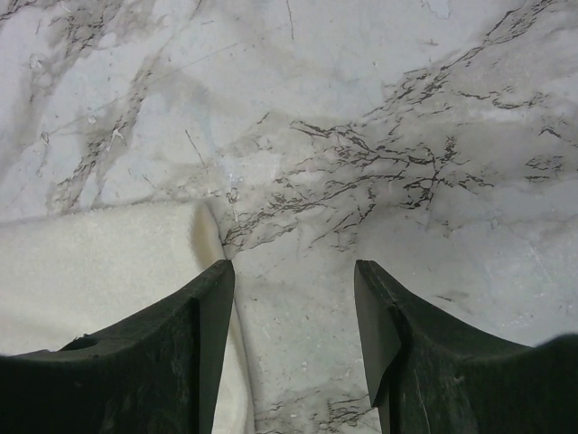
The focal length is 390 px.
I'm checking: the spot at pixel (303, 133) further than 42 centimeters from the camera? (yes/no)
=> no
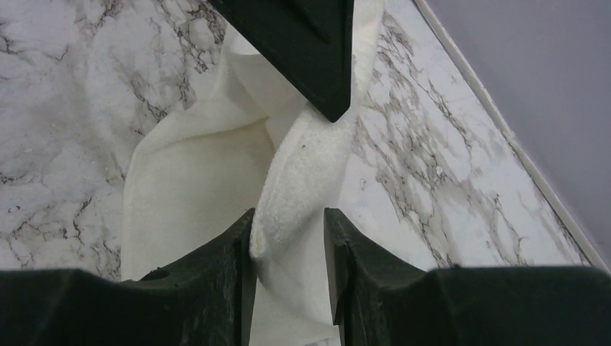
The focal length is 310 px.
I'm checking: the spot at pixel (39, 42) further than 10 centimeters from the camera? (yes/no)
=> yes
